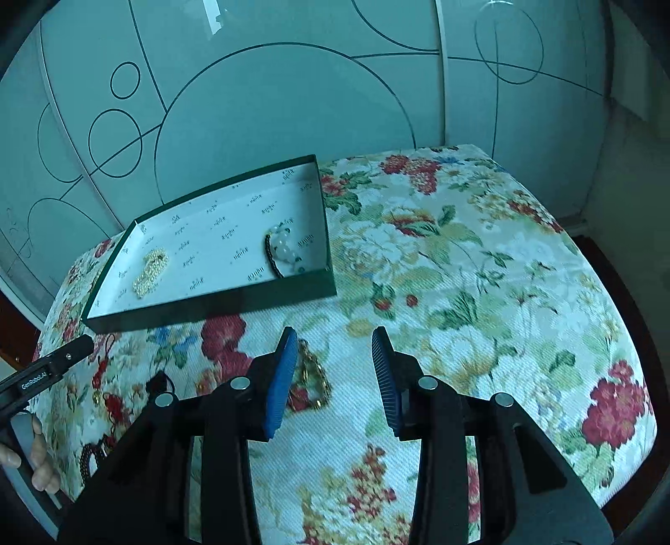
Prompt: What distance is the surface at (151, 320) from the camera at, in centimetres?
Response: 21.0 centimeters

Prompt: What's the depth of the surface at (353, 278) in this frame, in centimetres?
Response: 22.1 centimeters

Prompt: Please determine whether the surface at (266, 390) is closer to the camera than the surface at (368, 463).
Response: yes

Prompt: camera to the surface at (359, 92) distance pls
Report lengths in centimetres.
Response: 33.8 centimeters

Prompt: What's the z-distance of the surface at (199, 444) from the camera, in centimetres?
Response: 14.0 centimeters

